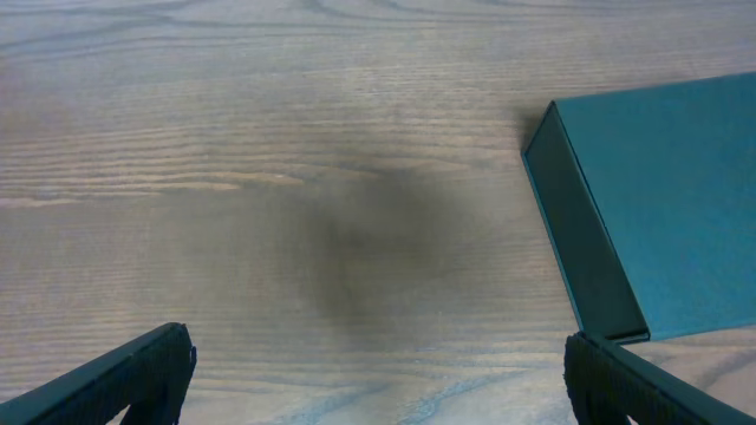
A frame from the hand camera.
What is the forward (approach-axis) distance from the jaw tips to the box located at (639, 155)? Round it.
19 centimetres or so.
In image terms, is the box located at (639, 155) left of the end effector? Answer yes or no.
No.
